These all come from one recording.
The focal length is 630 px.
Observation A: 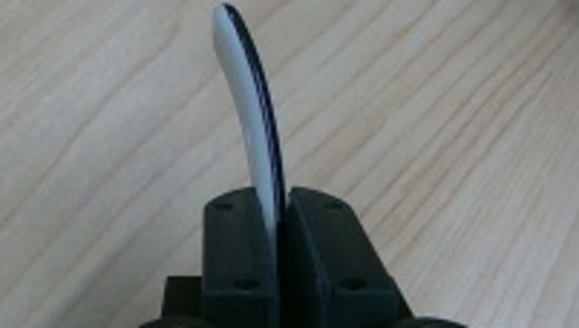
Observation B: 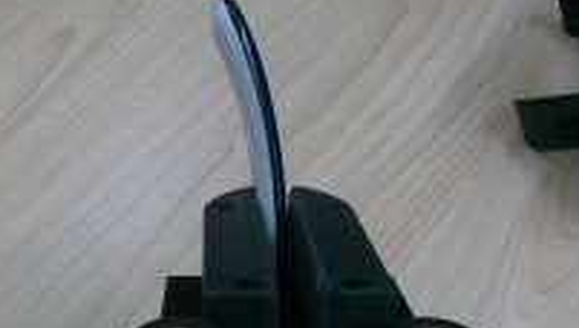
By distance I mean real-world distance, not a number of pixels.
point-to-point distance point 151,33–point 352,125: 10.1cm
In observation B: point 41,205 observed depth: 22.9cm
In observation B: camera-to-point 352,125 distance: 28.1cm
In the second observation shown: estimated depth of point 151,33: 28.8cm
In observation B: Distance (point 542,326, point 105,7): 23.2cm
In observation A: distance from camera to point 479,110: 17.8cm
